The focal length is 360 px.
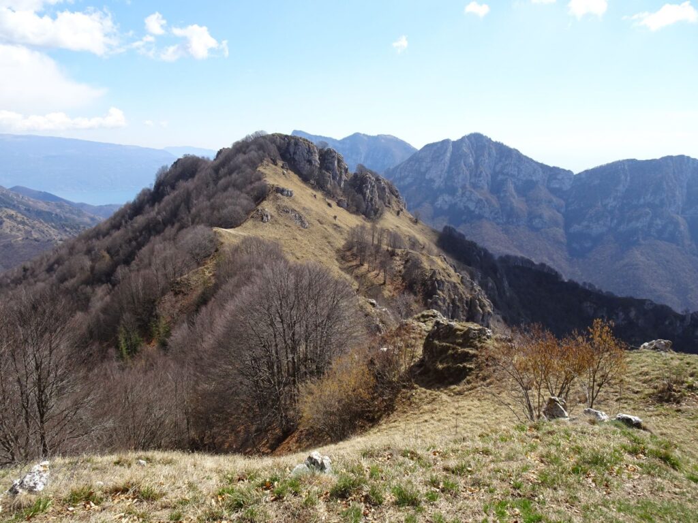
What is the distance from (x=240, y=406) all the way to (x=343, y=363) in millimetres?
13310

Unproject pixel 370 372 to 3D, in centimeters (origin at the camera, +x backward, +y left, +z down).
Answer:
(-2616, -157, 814)

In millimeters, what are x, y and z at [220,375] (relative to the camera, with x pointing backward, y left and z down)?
(-35156, 12614, 11209)

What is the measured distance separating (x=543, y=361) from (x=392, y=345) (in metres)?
12.9

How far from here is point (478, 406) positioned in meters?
20.2

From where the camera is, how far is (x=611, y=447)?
11812 mm

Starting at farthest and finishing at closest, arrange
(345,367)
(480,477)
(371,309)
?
1. (371,309)
2. (345,367)
3. (480,477)

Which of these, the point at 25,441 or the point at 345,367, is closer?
the point at 25,441

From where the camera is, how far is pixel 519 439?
12969 millimetres

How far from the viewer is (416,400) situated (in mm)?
23531

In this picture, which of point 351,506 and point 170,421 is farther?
point 170,421

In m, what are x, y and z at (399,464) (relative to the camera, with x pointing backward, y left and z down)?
(-11.02, -1.56, 6.26)

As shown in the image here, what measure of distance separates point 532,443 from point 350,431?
12.8 meters

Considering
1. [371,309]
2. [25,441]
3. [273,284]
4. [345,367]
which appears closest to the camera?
[25,441]

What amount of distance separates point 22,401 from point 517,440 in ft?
80.3

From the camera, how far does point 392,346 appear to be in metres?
28.3

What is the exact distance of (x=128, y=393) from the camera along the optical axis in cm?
2838

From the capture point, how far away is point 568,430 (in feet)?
44.1

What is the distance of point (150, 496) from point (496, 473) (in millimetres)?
9241

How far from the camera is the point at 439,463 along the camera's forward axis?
11141 millimetres

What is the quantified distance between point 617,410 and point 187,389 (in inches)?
1358

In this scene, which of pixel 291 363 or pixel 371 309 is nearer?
pixel 291 363

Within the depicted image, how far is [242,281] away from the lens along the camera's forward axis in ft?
175
